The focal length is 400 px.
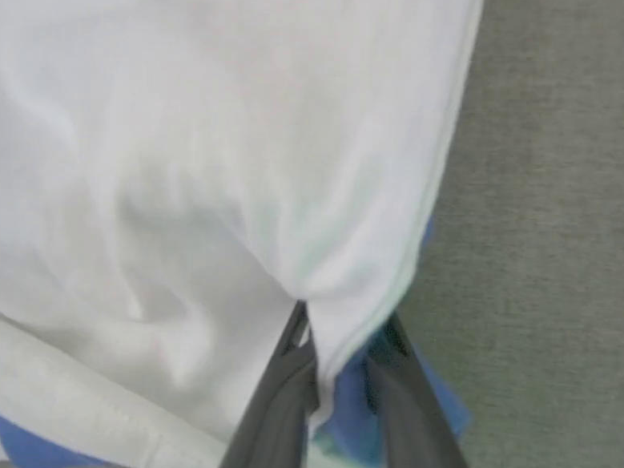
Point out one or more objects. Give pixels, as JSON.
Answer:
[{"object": "garment", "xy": [114, 159]}]

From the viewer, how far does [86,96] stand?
166 mm

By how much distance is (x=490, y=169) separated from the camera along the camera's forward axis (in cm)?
11.8

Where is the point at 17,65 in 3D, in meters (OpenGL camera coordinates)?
(-0.123, 0.070, -0.180)

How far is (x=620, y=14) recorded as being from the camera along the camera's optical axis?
12.3 centimetres

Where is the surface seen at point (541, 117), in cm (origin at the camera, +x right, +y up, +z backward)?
(7.1, 3.6, -12.0)

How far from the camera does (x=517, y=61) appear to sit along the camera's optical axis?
131mm

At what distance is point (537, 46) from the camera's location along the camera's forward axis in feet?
0.42

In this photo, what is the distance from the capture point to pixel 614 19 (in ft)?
0.40

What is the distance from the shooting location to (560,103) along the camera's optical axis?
119 mm

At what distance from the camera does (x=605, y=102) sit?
0.377ft
